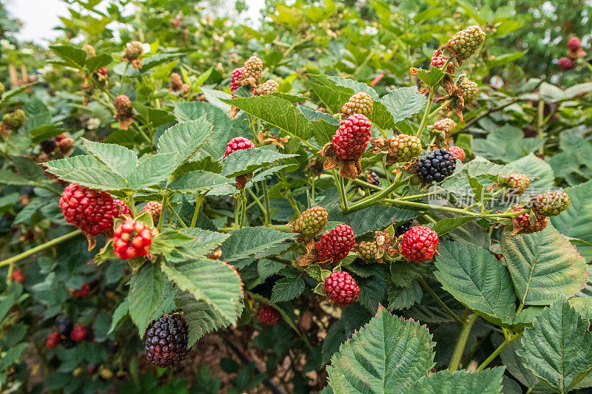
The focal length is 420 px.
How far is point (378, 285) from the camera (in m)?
0.24
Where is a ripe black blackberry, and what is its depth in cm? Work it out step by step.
Location: (167, 341)
Edge pixels: (160, 366), (175, 314)
Size in the image = sqrt((175 - 160)^2 + (366 - 314)^2) = 54 px
Actual size: about 2.7 cm
Distance from the camera = focal length * actual size / size in the image = 420 * 2.7 / 54 = 21.0 cm
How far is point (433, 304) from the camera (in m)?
0.27
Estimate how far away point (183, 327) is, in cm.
21.2
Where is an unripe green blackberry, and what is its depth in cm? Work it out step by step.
Location: (550, 203)
Edge pixels: (530, 206), (570, 199)
Size in the image = sqrt((570 - 530)^2 + (206 - 199)^2) = 41 px
Actual size: about 2.1 cm
Distance from the camera = focal length * actual size / size in the image = 420 * 2.1 / 41 = 21.5 cm
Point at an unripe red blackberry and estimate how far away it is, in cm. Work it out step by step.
Location: (88, 208)
Edge pixels: (61, 195), (112, 220)
Size in the image = sqrt((112 - 61)^2 + (220 - 195)^2) = 57 px
Actual size: about 2.4 cm
Distance from the camera = focal length * actual size / size in the image = 420 * 2.4 / 57 = 17.7 cm
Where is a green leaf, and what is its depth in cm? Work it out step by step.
Location: (382, 357)
Edge pixels: (328, 379), (431, 336)
Size in the image = sqrt((431 - 328)^2 + (379 - 336)^2) = 112 px
Actual size: about 5.2 cm
Distance from the camera = focal length * actual size / size in the image = 420 * 5.2 / 112 = 19.5 cm
